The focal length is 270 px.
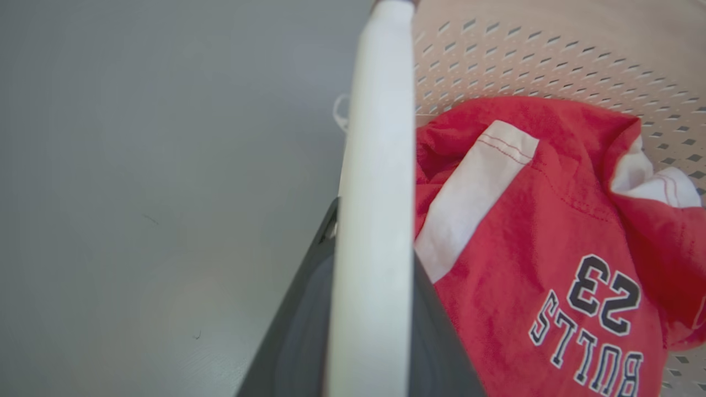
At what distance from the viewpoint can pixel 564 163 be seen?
13.3cm

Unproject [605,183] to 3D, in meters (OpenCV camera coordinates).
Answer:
(0.129, -0.003, 0.133)

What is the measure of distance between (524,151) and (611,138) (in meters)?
0.059

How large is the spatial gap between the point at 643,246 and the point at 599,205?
26 mm

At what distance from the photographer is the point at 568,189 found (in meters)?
0.131

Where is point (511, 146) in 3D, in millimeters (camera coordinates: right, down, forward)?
(77, -21, 130)

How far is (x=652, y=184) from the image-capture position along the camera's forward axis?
12.6 cm

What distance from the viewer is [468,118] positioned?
6.46 inches

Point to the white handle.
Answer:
(378, 166)

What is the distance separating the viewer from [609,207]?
13.0 cm

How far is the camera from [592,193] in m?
0.132

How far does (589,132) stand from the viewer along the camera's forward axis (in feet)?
0.460

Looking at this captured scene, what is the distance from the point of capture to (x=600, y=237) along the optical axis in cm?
12.7
